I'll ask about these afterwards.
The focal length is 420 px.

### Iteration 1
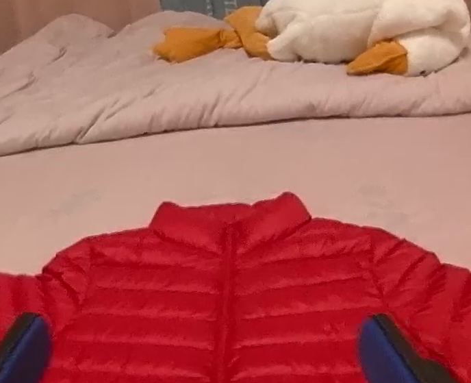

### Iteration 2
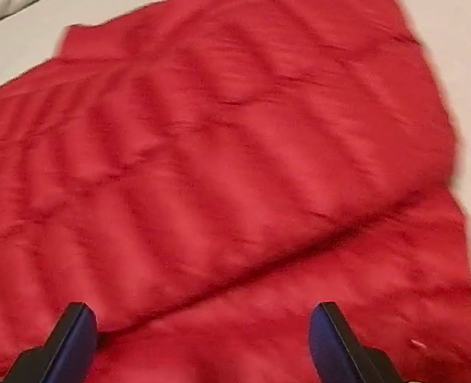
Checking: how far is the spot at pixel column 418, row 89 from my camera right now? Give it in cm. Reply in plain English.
I'd estimate 21.1 centimetres.
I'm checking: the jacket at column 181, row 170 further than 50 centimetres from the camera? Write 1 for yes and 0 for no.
0
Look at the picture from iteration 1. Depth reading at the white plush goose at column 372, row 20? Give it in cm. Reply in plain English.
Roughly 77.3 centimetres.
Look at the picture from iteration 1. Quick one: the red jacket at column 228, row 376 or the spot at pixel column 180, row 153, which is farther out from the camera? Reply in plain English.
The spot at pixel column 180, row 153 lies farther out.
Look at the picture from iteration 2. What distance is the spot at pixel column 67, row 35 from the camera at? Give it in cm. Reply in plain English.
41.1 centimetres.
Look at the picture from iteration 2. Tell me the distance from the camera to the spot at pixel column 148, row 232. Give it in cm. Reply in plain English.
Its depth is about 20.3 centimetres.
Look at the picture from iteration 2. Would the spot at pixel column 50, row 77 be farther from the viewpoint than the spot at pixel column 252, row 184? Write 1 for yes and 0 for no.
1
